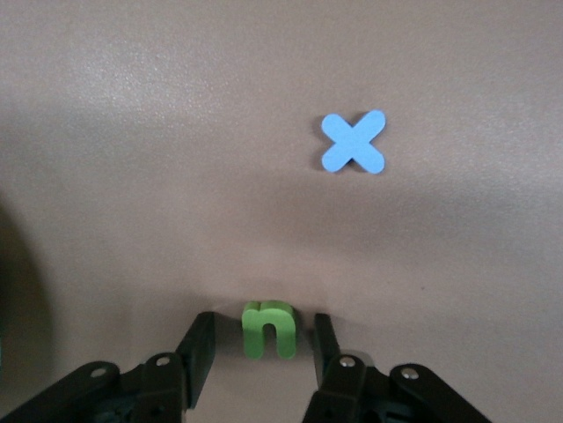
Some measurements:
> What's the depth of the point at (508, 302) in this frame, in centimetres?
about 14.9 centimetres
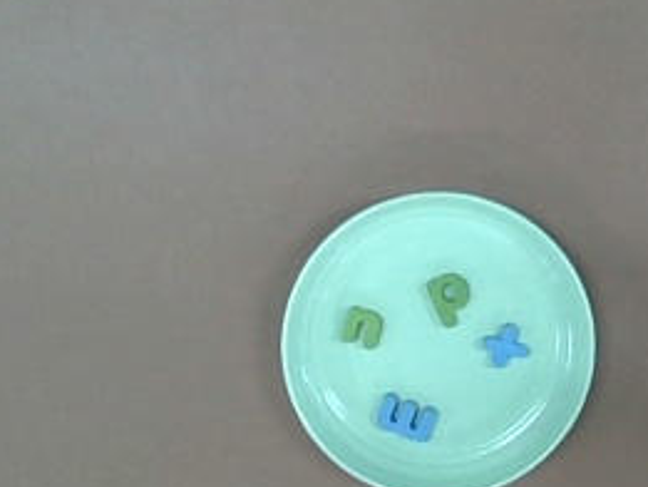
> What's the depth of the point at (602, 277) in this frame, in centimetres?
about 61.6 centimetres
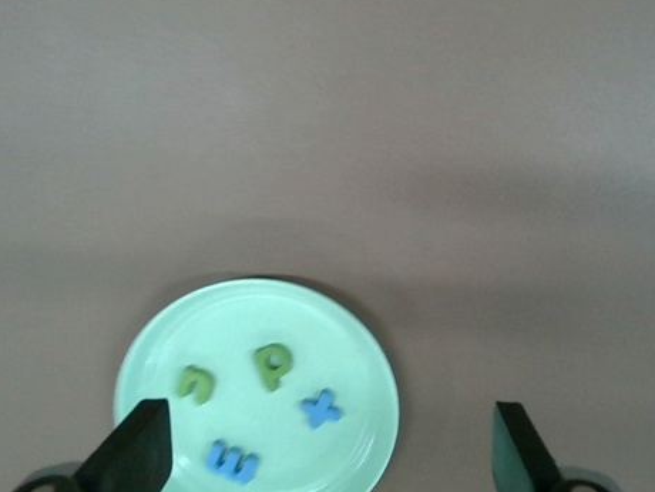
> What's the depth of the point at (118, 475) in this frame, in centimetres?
about 12.5 centimetres
